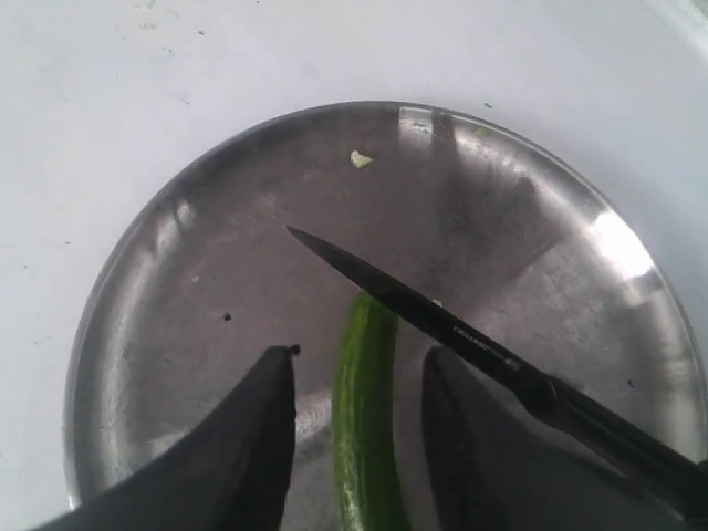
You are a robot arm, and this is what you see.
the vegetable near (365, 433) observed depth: 20 centimeters.
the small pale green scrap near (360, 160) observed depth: 27 centimeters.
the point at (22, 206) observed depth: 25 centimeters.
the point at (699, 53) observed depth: 35 centimeters.
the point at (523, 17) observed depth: 35 centimeters.
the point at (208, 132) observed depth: 28 centimeters.
